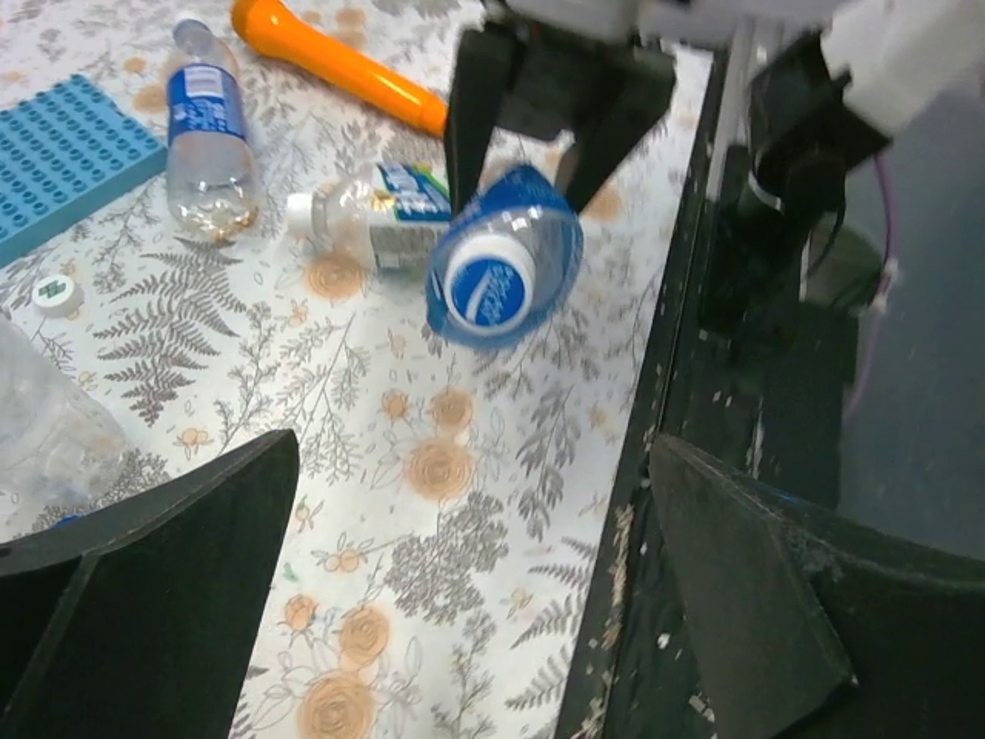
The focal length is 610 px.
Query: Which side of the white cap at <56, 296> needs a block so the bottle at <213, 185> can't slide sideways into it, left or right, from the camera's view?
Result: right
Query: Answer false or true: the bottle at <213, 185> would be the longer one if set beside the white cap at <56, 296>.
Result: true
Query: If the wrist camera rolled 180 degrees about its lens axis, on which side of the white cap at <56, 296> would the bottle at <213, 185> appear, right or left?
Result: left
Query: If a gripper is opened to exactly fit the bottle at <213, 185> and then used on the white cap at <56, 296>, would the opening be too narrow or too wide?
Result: too wide
